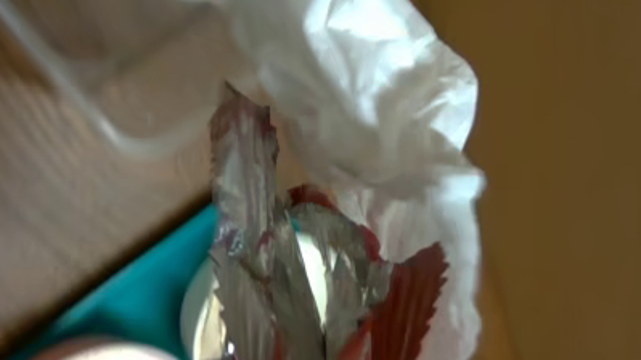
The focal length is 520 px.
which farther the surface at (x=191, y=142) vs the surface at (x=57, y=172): surface at (x=191, y=142)
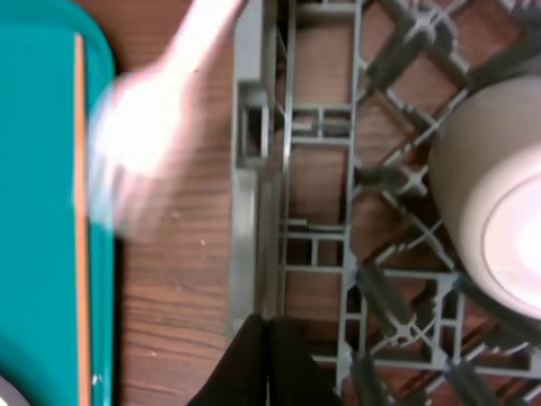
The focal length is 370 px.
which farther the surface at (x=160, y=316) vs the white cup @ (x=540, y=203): surface at (x=160, y=316)
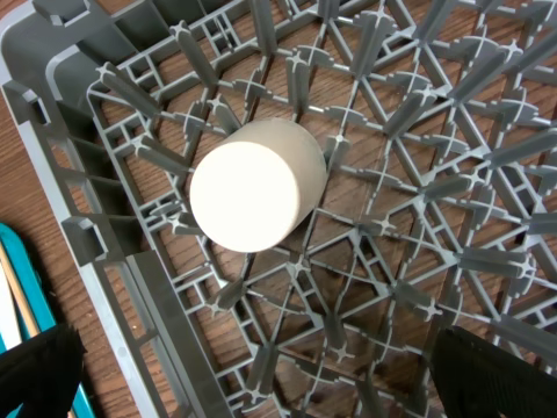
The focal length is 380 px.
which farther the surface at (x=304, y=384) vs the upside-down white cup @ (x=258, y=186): surface at (x=304, y=384)
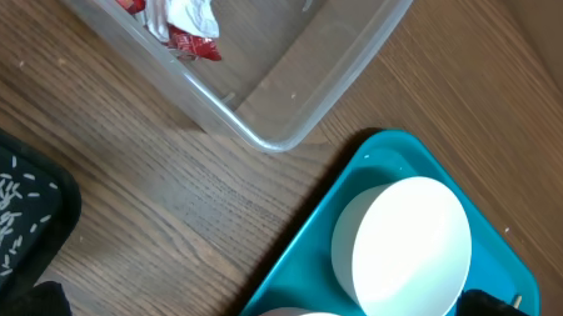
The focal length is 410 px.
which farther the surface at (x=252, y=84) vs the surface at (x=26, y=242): surface at (x=252, y=84)
